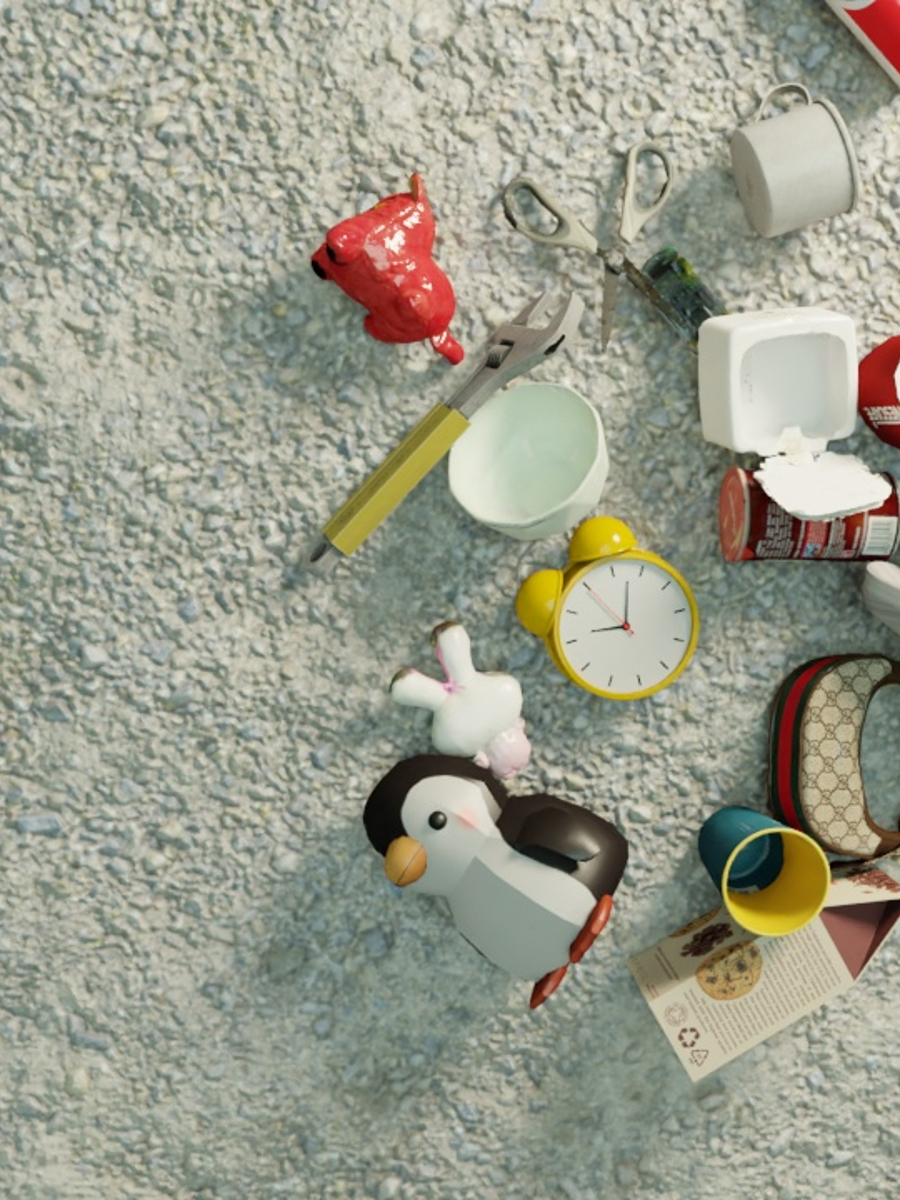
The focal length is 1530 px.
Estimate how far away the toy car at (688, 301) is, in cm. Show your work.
Edges: (650, 257), (704, 321)
True size ≈ 6.2 cm
Apparent size = √((704 − 650)² + (321 − 257)²) = 84 px
Depth = focal length × true size ÷ apparent size = 1530 × 6.2 ÷ 84 = 112.9 cm
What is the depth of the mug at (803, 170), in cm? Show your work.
Edges: (769, 88), (815, 223)
True size ≈ 10.4 cm
Apparent size = √((815 − 769)² + (223 − 88)²) = 143 px
Depth = focal length × true size ÷ apparent size = 1530 × 10.4 ÷ 143 = 111.3 cm
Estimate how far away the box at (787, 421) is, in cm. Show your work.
Edges: (799, 307), (800, 520)
True size ≈ 15.1 cm
Apparent size = √((800 − 799)² + (520 − 307)²) = 213 px
Depth = focal length × true size ÷ apparent size = 1530 × 15.1 ÷ 213 = 108.5 cm
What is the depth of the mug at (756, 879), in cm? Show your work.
Edges: (703, 864), (829, 864)
True size ≈ 9.3 cm
Apparent size = 829 − 703 = 126 px
Depth = focal length × true size ÷ apparent size = 1530 × 9.3 ÷ 126 = 112.9 cm
